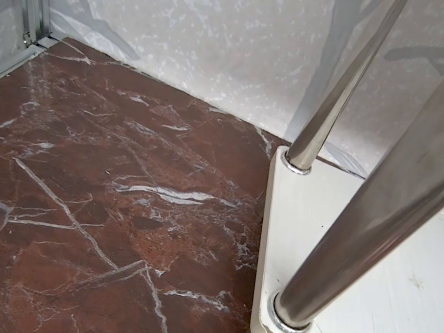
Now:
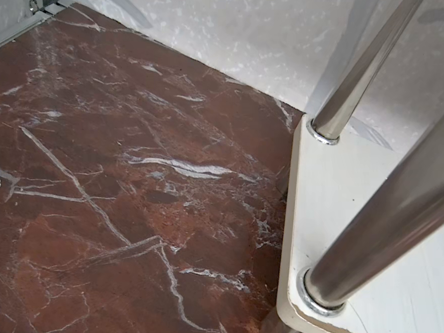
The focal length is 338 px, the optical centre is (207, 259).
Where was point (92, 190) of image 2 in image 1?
[82, 218]
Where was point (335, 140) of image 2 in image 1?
[307, 170]
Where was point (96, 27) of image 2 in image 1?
[86, 61]
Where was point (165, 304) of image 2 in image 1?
[149, 324]
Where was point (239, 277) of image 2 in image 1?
[219, 298]
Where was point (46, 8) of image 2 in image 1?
[39, 41]
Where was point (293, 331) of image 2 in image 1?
out of view
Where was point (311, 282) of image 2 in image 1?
[280, 304]
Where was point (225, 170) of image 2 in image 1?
[208, 196]
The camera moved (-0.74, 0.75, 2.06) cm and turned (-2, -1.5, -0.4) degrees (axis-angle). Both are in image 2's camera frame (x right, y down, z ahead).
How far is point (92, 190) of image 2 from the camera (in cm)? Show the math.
Match in image 1: (82, 218)
Lens distortion: small, but non-square pixels can throw off triangulation
Estimated depth ≈ 27.0 cm
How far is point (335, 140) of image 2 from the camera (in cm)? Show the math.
Match in image 1: (307, 170)
Lens distortion: small, but non-square pixels can throw off triangulation
Estimated depth ≈ 28.6 cm
